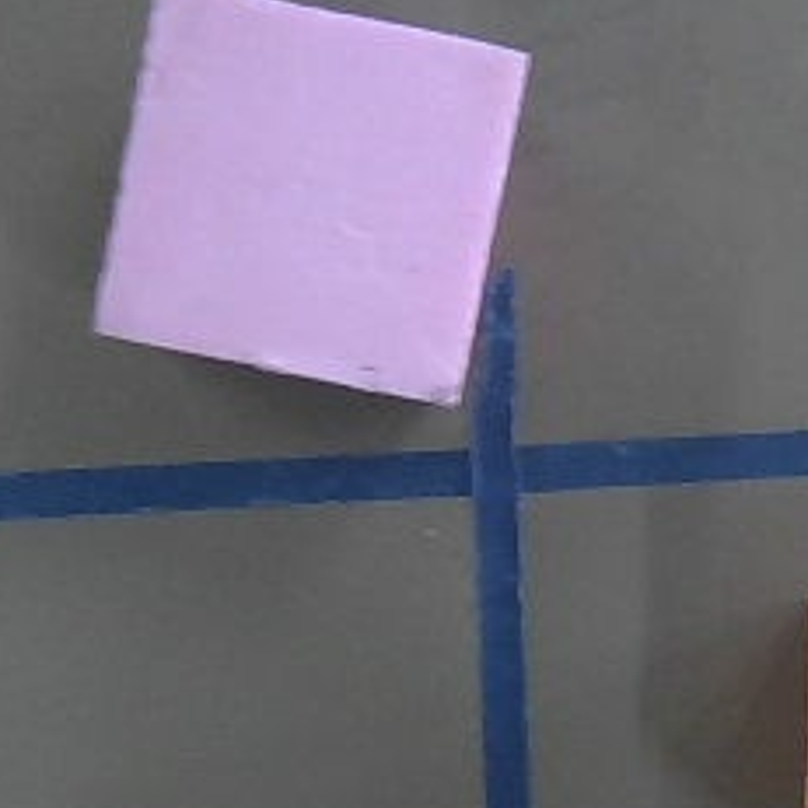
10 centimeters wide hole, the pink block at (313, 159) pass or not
yep
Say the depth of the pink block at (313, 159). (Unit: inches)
10.4
